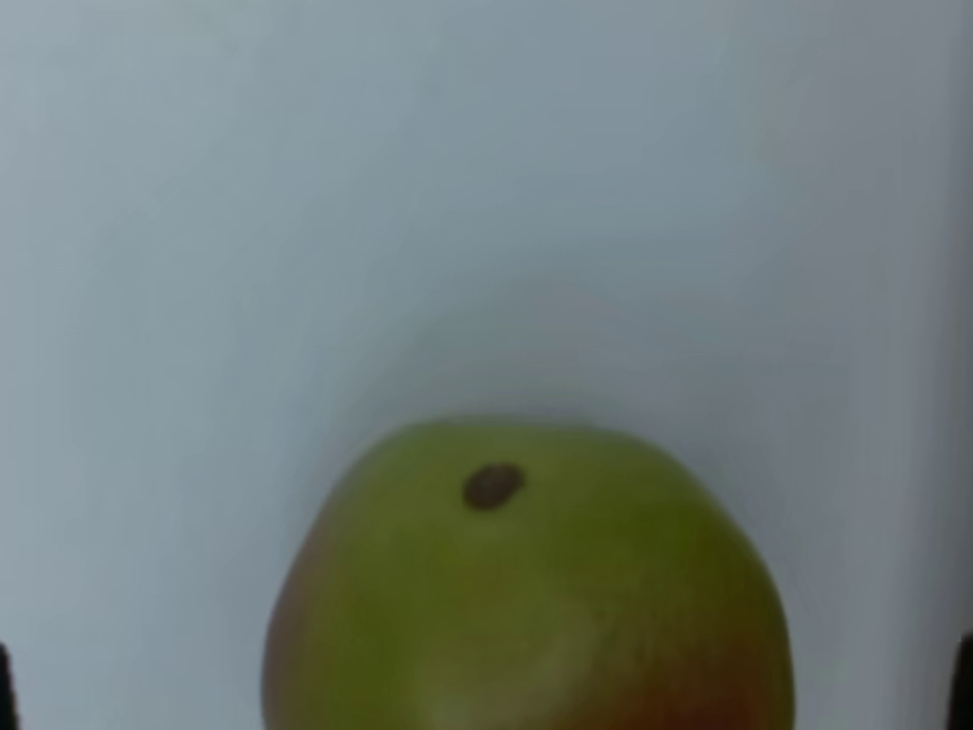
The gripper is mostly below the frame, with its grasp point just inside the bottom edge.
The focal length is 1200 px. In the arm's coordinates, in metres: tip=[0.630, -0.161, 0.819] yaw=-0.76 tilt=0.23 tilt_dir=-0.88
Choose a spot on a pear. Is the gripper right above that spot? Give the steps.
Pear: at (529, 645)
Spot straight below the gripper: (433, 559)
Offset right in the picture ≈ 0.008 m
Offset up in the picture ≈ -0.007 m
Picture right, in the arm's axes = (cos(yaw), sin(yaw)) = (cos(-0.76), sin(-0.76)) = (0.725, -0.689)
Picture up, in the arm's axes = (-sin(yaw), cos(yaw)) = (0.689, 0.725)
Move = offset right × picture right + offset up × picture up = 0.008 × (0.725, -0.689) + (-0.007) × (0.689, 0.725) = (0.001, -0.011) m
Goal = tip + move = (0.630, -0.161) + (0.001, -0.011) = (0.631, -0.172) m
Length of the move = √(0.001² + (-0.011)²) = 0.011 m
Lined up (within 0.02 m)? 0.011 < 0.02, so yes
